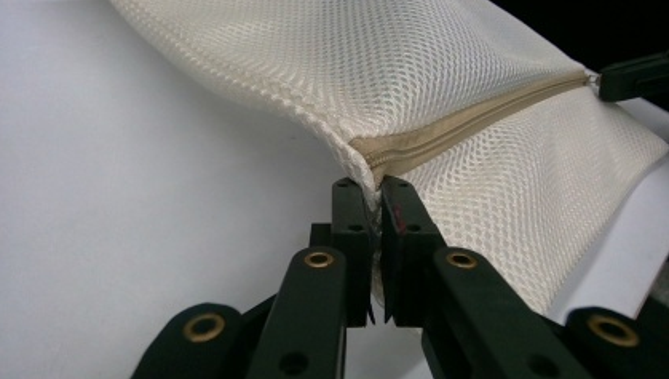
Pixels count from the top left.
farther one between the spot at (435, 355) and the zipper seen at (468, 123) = zipper seen at (468, 123)
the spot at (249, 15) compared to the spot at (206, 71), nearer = spot at (206, 71)
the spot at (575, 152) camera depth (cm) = 21.7
